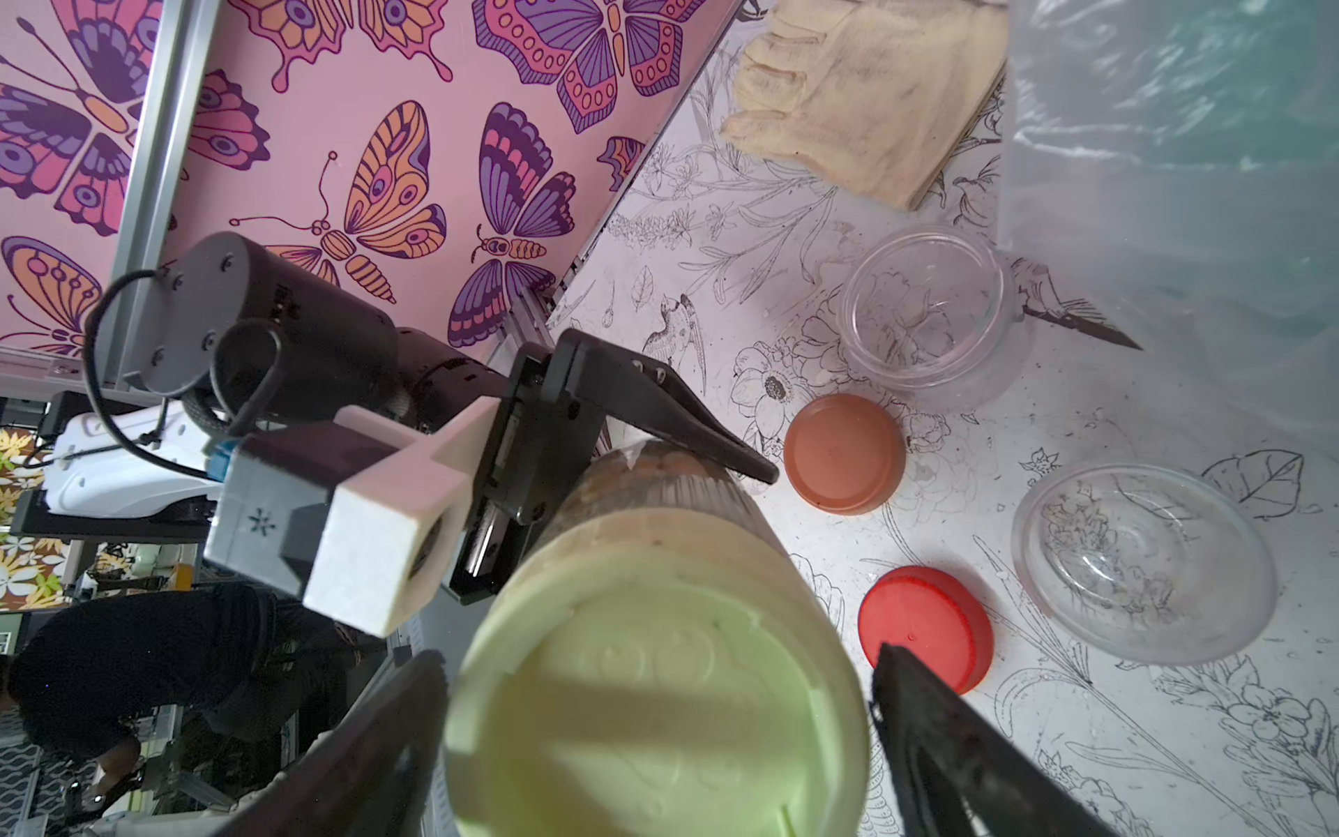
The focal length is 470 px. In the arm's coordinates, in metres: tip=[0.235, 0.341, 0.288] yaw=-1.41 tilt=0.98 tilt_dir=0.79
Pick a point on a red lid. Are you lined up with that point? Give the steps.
Red lid: at (923, 614)
Where the gripper would land if lowered straight down: (660, 679)
Gap right in the image ~ -0.011 m, after correcting for the viewing angle (in raw pixels, the point is right of the landing spot)
Gap up in the image ~ -0.009 m, after correcting for the viewing angle (in raw pixels, the point is above the landing spot)
Image right, in the arm's axes = (cos(yaw), sin(yaw)) = (cos(-1.41), sin(-1.41)) = (0.160, -0.987)
Image up, in the arm's axes = (-sin(yaw), cos(yaw)) = (0.987, 0.160)
Move = gap right * image right + gap up * image up = -0.011 * (0.160, -0.987) + (-0.009) * (0.987, 0.160) = (-0.011, 0.009) m
Target = tip + move = (0.235, 0.341) + (-0.011, 0.009) = (0.224, 0.350) m
Length of the move = sqrt((-0.011)**2 + 0.009**2) = 0.014 m
Lined up (within 0.02 m)? 0.014 < 0.02, so yes
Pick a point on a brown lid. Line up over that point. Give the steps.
Brown lid: at (844, 440)
Where the gripper would land if lowered straight down: (660, 679)
Gap right in the image ~ -0.050 m, after correcting for the viewing angle (in raw pixels, the point is right of the landing spot)
Gap up in the image ~ 0.096 m
Image right, in the arm's axes = (cos(yaw), sin(yaw)) = (cos(-1.41), sin(-1.41)) = (0.160, -0.987)
Image up, in the arm's axes = (-sin(yaw), cos(yaw)) = (0.987, 0.160)
Move = gap right * image right + gap up * image up = -0.050 * (0.160, -0.987) + 0.096 * (0.987, 0.160) = (0.087, 0.065) m
Target = tip + move = (0.235, 0.341) + (0.087, 0.065) = (0.322, 0.406) m
Length of the move = sqrt(0.087**2 + 0.065**2) = 0.109 m
Already lined up (within 0.02 m)? 0.109 >= 0.02, so no
